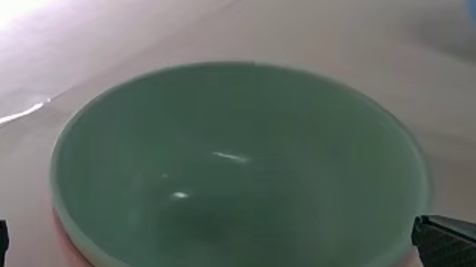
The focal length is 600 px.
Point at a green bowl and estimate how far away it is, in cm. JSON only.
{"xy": [199, 235], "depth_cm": 25.9}
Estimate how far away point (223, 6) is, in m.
0.542
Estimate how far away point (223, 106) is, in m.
0.253
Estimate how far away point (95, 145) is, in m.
0.234
